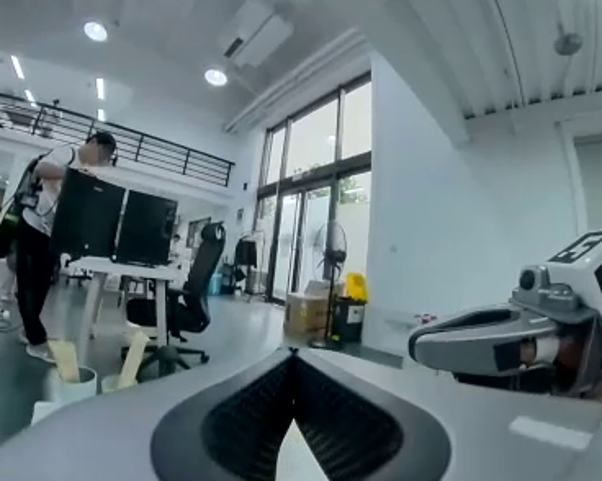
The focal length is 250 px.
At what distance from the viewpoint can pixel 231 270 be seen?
573.1 centimetres

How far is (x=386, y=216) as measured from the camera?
311.3cm

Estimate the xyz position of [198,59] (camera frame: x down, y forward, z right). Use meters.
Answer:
(-4.430, 4.925, -2.478)

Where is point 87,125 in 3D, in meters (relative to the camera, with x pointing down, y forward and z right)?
(-2.796, 4.487, -5.179)

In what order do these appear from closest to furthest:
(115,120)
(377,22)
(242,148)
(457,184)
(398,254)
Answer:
1. (377,22)
2. (457,184)
3. (398,254)
4. (115,120)
5. (242,148)

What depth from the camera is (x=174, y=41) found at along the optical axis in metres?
4.343

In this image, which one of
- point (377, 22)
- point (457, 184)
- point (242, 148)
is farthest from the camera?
point (242, 148)

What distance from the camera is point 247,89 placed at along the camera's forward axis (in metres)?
6.000

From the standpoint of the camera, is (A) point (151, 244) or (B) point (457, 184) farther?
(B) point (457, 184)

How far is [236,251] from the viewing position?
5.581m

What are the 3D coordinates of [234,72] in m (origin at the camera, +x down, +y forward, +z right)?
(-4.073, 5.155, -1.587)

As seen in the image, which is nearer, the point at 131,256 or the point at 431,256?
the point at 131,256

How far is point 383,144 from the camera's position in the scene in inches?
129.88

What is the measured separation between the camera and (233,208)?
6.486 metres

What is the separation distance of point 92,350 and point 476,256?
3.556 metres

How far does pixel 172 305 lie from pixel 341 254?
6.211 feet

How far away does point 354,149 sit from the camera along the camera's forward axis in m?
4.141

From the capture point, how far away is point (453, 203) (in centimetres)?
249.6

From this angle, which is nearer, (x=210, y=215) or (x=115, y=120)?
(x=115, y=120)

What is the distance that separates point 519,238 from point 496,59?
1622 mm

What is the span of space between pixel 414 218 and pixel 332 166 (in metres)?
2.032

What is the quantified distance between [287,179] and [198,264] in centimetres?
380.5

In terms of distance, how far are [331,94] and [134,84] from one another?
4.979m
